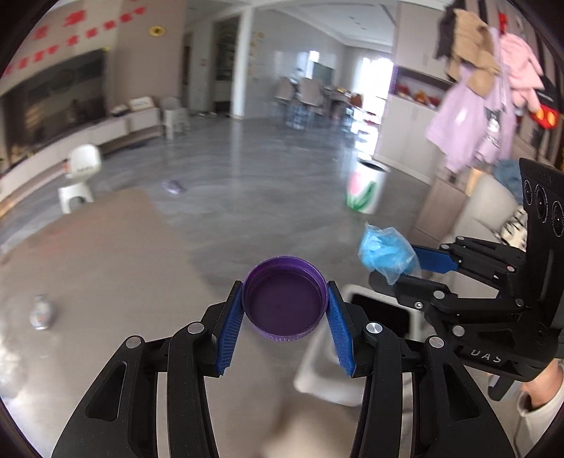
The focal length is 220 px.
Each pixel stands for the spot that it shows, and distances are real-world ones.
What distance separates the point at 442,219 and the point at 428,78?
6.393 ft

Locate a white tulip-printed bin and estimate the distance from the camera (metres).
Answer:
(366, 188), 1.206 metres

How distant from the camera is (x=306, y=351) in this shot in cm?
61.7

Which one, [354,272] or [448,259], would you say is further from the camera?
[354,272]

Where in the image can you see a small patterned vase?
[41,311]

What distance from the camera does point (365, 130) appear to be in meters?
3.843

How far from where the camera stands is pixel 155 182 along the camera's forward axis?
1.370 metres

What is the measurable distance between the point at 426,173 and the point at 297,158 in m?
1.449

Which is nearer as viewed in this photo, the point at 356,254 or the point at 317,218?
the point at 356,254

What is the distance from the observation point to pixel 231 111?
135.59 inches

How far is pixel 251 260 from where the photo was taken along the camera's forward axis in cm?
89.8

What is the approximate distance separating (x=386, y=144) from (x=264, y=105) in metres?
2.539

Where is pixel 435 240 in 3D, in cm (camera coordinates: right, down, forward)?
(85.7, 2.3, 101.0)

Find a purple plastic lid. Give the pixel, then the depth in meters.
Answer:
(284, 302), 0.119 meters

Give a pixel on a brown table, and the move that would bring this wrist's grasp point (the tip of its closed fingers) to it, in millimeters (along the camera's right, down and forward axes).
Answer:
(105, 267), offset (-311, 21, 153)

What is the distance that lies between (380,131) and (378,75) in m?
3.341

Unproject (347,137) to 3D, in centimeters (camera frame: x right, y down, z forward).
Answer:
(105.1, -160.6, 318.0)

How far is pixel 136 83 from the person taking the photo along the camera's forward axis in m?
1.712

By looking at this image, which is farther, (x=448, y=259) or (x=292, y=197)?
(x=292, y=197)

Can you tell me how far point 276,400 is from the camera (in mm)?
184

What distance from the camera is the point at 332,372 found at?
1.250ft
